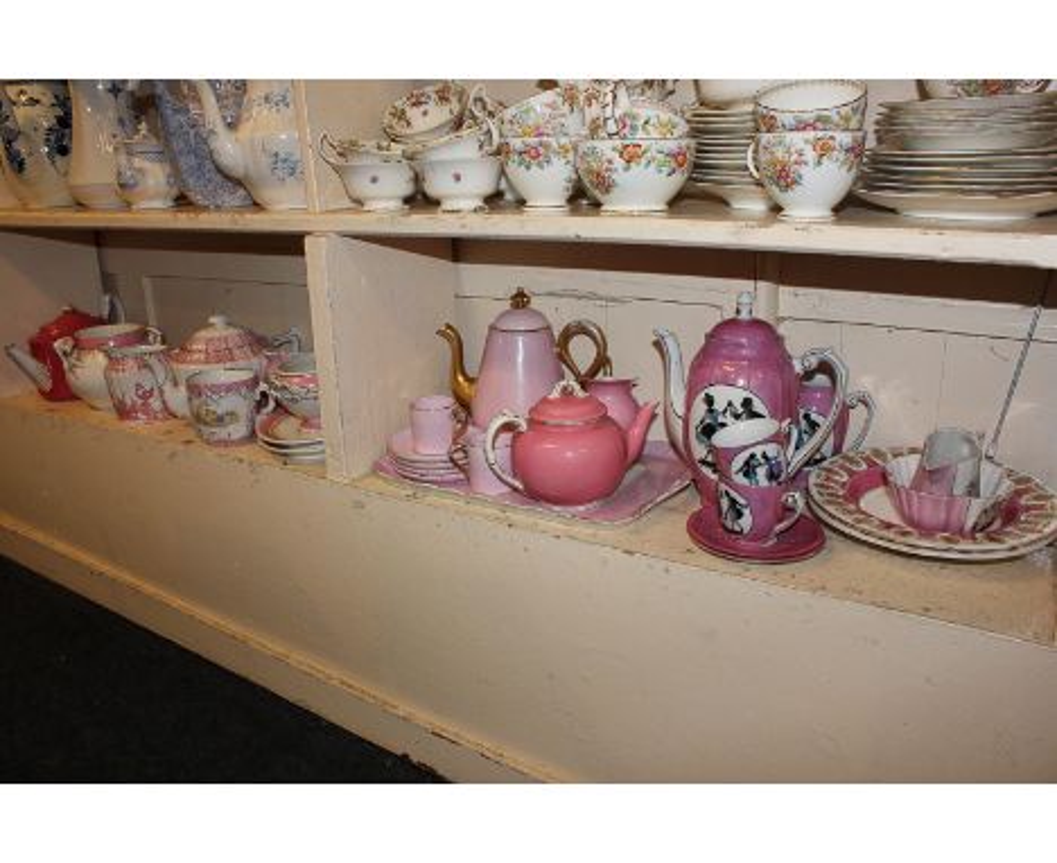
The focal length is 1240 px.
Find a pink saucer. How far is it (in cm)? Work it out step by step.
Position in the image: (757, 552)
Edge pixels: (687, 532), (823, 545)
Size in the image = sqrt((823 - 687)^2 + (545 - 532)^2) = 137 px
Real size: about 13.5 cm
Distance = focal length * real size / size in the image = 1240 * 13.5 / 137 = 122.2 cm
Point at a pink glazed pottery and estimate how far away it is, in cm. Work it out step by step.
Position in the image: (739, 389)
Edge pixels: (665, 423), (832, 351)
Size in the image = sqrt((832 - 665)^2 + (423 - 351)^2) = 182 px
Real size: about 17.7 cm
Distance = focal length * real size / size in the image = 1240 * 17.7 / 182 = 120.6 cm
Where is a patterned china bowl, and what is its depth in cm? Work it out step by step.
Position in the image: (947, 504)
Edge pixels: (888, 493), (1001, 504)
Size in the image = sqrt((1001 - 888)^2 + (504 - 493)^2) = 114 px
Real size: about 10.8 cm
Distance = focal length * real size / size in the image = 1240 * 10.8 / 114 = 117.5 cm
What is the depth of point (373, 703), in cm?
151.3
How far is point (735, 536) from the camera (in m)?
1.226
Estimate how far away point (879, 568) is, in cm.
119.5
